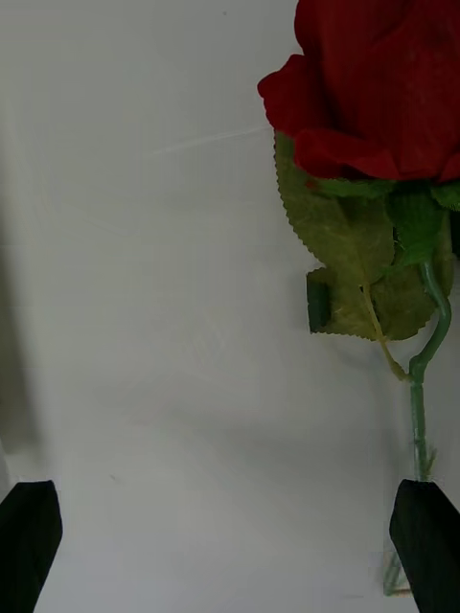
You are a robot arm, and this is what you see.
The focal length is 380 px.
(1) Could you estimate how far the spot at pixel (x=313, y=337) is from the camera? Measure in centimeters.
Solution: Approx. 17.7 cm
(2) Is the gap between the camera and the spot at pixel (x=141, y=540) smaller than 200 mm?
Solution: No
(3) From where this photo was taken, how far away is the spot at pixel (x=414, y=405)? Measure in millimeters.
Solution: Approx. 176 mm
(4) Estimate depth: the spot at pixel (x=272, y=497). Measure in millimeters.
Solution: Approx. 221 mm
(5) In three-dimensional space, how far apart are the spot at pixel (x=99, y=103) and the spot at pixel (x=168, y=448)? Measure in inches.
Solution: Approx. 7.2 in
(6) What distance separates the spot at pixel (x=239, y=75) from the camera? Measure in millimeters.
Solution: Approx. 142 mm
